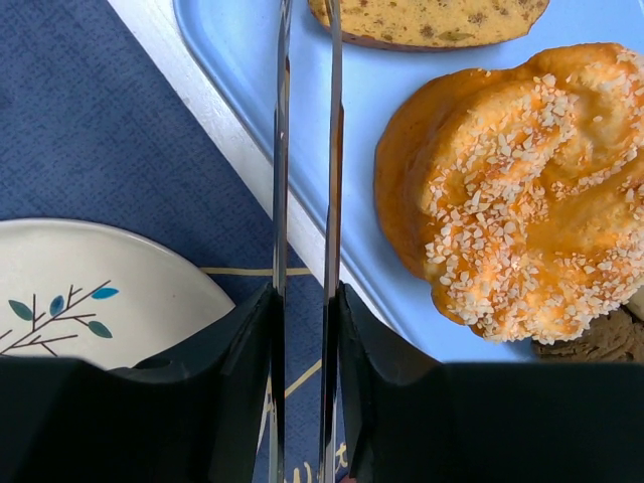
Prompt: Which side border of the image, right or left, has more space between it and the dark pastry?
Response: Left.

Prompt: If the photo were rotated 360 degrees, which side would the dark pastry end up on, right or left?
Response: Right.

